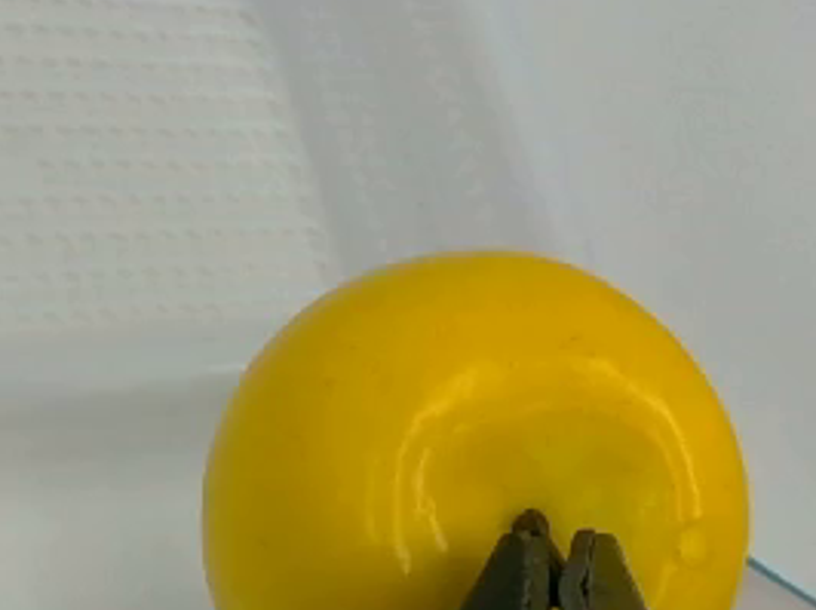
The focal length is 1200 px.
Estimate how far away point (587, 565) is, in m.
0.13
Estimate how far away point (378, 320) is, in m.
0.16
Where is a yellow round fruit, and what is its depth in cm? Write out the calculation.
Pixel: (461, 393)
Edges: (204, 528), (732, 431)
Span in pixels = √((732 - 204)² + (528 - 431)²) = 537 px
Physical span ≈ 7.3 cm
Depth = focal length × physical span / span in pixels = 1200 × 7.3 / 537 = 16.3 cm
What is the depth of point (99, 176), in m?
0.44
